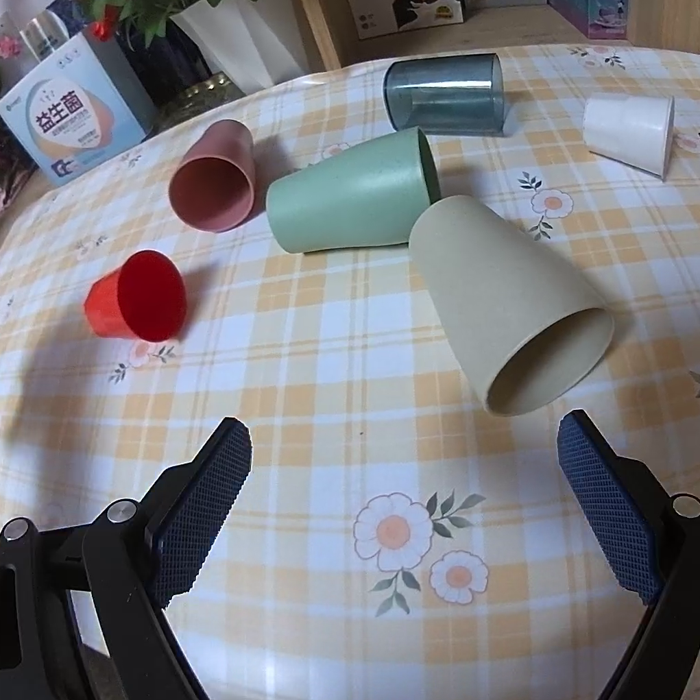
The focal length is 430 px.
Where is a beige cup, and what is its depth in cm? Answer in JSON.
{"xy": [527, 328], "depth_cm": 15.3}
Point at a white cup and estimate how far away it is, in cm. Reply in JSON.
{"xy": [630, 129], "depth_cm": 24.8}
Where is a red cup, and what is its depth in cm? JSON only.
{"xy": [138, 299], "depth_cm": 25.5}
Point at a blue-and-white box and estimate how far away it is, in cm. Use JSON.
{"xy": [81, 107], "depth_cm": 49.0}
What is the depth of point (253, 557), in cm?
18.5
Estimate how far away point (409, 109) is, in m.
0.32
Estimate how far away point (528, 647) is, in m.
0.14
